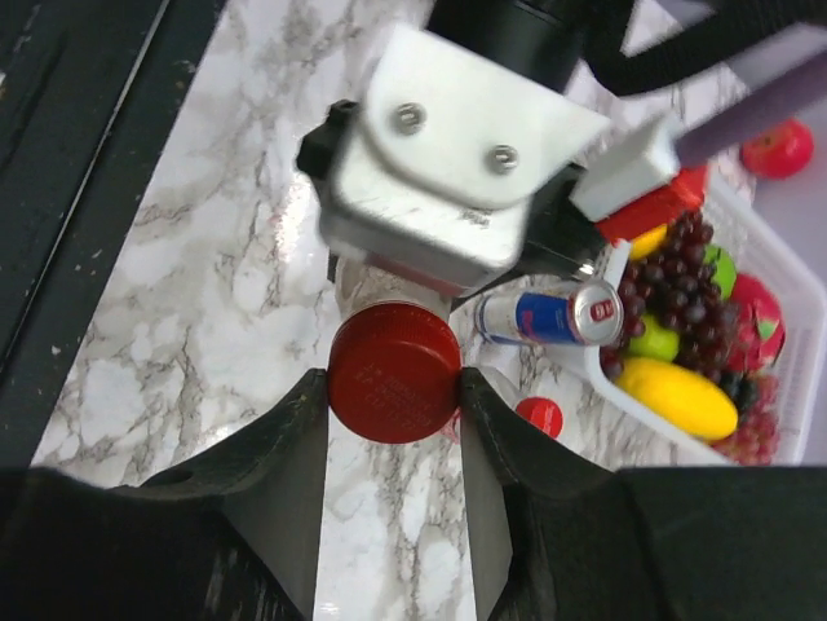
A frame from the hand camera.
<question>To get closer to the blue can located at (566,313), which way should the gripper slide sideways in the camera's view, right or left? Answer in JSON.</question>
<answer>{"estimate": "right"}</answer>
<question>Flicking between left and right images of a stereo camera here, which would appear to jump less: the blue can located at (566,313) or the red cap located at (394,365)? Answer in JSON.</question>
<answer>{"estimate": "the blue can"}</answer>
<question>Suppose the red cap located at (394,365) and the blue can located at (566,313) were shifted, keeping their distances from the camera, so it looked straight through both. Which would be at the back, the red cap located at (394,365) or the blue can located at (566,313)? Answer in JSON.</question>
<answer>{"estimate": "the blue can"}</answer>
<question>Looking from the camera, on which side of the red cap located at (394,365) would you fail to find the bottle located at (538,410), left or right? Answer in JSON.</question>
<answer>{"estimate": "left"}</answer>
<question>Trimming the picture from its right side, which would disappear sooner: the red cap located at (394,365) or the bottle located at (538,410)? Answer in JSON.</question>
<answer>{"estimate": "the bottle"}</answer>
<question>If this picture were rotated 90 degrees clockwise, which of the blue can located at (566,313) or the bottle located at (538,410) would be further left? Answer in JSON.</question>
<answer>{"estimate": "the bottle"}</answer>
